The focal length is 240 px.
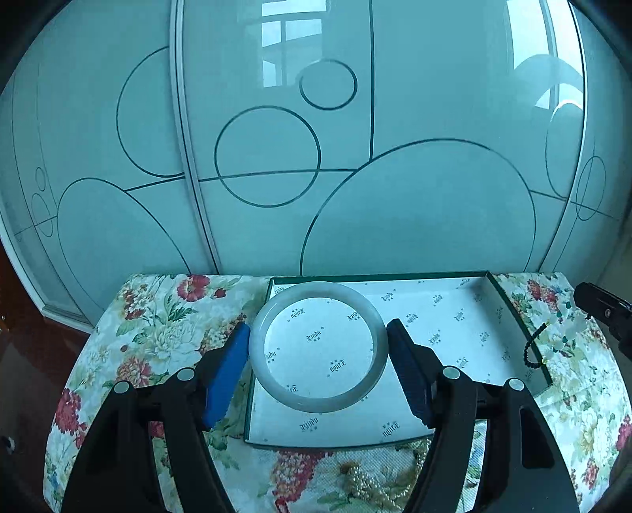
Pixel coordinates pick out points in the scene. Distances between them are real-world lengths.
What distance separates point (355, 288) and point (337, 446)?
20.2cm

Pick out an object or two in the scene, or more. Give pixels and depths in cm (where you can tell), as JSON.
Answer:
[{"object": "bracelet", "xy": [531, 351]}, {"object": "floral cloth", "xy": [158, 315], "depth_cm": 30.2}, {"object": "pearl necklace", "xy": [375, 485]}, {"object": "open green box", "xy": [379, 280], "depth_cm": 31.6}, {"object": "pale jade bangle", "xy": [324, 404]}]

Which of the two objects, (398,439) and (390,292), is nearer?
(398,439)

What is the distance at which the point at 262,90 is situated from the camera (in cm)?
24.1

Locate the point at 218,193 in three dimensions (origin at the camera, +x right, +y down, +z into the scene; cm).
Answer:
(-15.0, -10.7, 33.0)

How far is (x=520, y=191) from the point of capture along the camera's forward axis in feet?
0.990

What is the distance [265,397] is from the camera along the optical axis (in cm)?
21.5

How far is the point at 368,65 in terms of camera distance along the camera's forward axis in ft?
0.718

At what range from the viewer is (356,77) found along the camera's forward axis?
0.231m

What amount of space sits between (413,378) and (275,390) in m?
0.068

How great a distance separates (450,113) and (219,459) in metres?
0.485

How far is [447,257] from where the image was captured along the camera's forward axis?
0.389 meters

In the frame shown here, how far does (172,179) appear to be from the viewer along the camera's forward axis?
312 millimetres

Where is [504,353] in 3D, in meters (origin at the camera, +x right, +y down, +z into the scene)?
(0.242, 0.116, 0.231)

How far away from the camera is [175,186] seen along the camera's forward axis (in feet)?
1.052

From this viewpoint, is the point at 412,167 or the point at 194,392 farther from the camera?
the point at 412,167

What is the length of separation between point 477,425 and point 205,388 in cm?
26.1

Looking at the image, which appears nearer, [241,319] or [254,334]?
[254,334]
